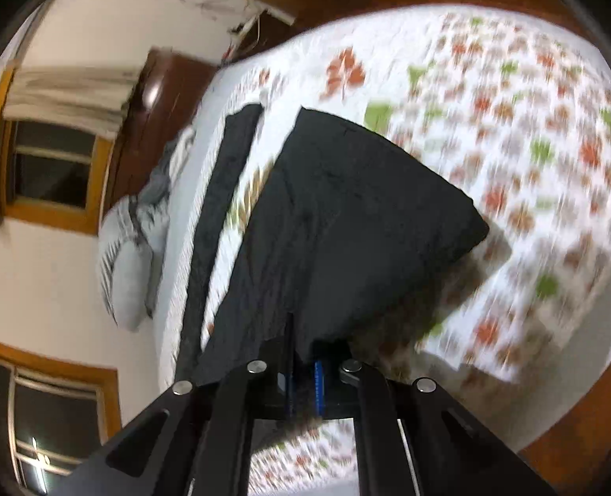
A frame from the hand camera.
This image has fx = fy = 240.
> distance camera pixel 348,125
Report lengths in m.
0.164 m.
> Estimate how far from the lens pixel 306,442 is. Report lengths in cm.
Roughly 16.0 cm from the viewpoint.
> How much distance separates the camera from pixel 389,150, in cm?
13.2 cm.
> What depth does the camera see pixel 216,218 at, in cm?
It's 39.5 cm away.
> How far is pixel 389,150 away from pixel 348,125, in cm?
4.9 cm
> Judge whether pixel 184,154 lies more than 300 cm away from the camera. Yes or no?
No
